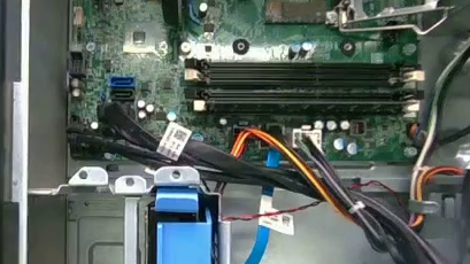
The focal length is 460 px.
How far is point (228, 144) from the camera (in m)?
0.318
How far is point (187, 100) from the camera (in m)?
0.310
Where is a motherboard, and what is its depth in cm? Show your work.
Location: (270, 21)
Edge pixels: (70, 26), (414, 28)
Span in the image = √((414 - 70)² + (28 - 26)²) = 344 px
Actual span ≈ 24.0 cm
Depth = focal length × actual span / span in the image = 460 × 24.0 / 344 = 32.1 cm
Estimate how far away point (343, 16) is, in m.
0.317
